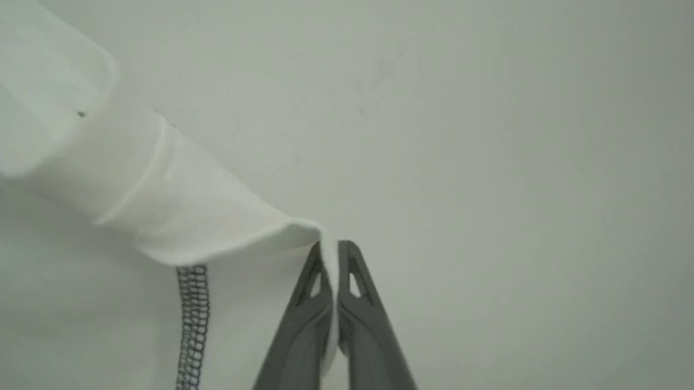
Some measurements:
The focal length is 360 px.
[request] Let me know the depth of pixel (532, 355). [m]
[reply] about 0.201 m
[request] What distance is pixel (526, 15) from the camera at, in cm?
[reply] about 16.8 cm
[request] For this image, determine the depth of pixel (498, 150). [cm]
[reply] about 17.9 cm
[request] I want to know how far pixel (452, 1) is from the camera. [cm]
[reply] about 16.6 cm
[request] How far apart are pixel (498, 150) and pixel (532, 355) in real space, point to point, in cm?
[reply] about 12.0 cm
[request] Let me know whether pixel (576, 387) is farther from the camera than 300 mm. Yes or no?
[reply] no
